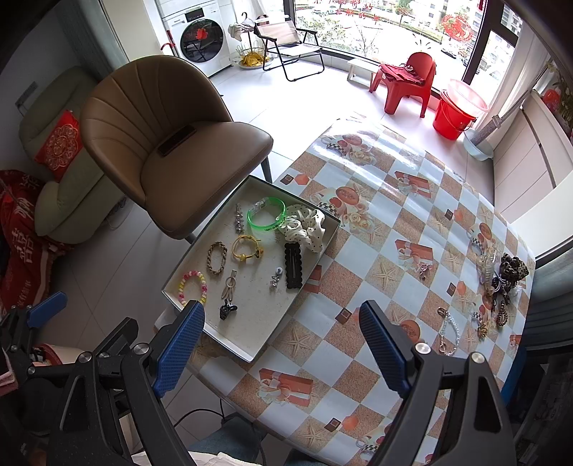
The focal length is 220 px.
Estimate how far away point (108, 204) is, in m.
1.015
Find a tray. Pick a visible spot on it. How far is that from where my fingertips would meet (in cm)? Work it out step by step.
Where the fingertips would meet: pixel (282, 305), depth ≈ 12.9 cm
Tray: pixel (245, 331), depth ≈ 35.9 cm
Ahead = object depth - fingertip depth = 35.9 - 12.9 = 23.0 cm
Right of the fingertips ≈ -6.2 cm
Down from the fingertips ≈ 11.3 cm
Distance = √(ahead² + right² + down²) = √(23.0² + (-6.2)² + 11.3²) = 26.4 cm
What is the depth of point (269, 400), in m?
0.308
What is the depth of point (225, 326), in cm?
36.3
